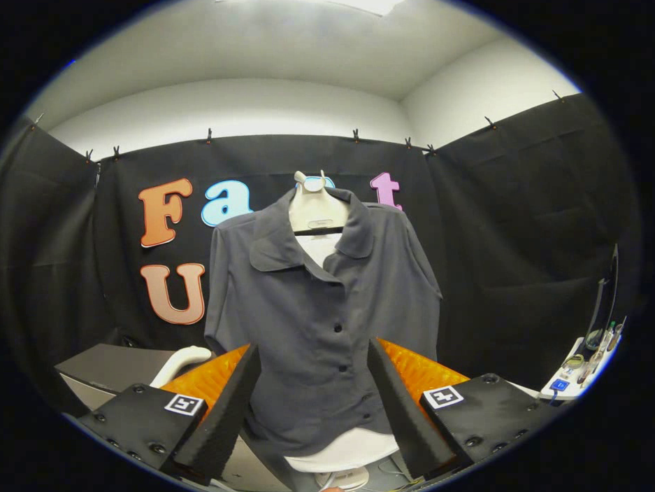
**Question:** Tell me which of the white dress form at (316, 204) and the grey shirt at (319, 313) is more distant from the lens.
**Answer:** The white dress form.

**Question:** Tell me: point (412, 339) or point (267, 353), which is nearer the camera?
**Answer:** Point (267, 353).

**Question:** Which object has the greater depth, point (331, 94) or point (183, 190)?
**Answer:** Point (331, 94).

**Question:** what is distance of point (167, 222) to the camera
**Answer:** 85.9 centimetres.

